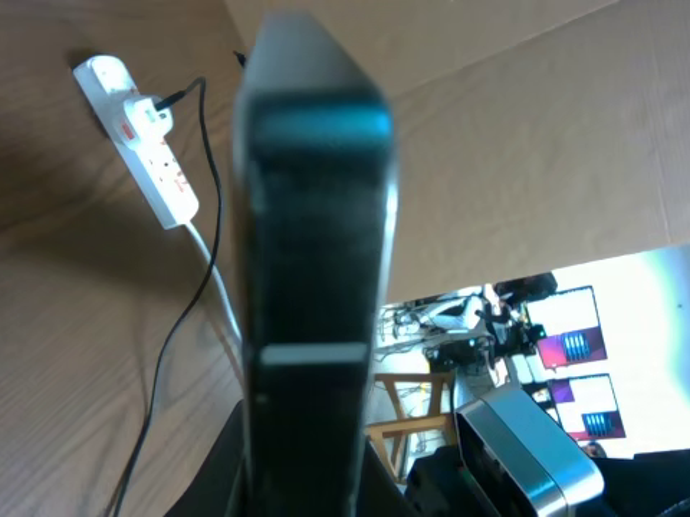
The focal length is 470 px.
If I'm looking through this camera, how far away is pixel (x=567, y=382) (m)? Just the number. 2.97
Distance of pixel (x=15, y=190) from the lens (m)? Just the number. 0.39
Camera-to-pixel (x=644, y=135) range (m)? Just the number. 0.76
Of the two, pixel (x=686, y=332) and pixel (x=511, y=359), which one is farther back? pixel (x=686, y=332)
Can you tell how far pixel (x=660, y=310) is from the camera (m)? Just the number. 3.70
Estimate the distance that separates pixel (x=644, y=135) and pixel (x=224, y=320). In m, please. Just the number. 0.70
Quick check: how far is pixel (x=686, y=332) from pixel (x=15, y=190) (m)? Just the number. 4.41
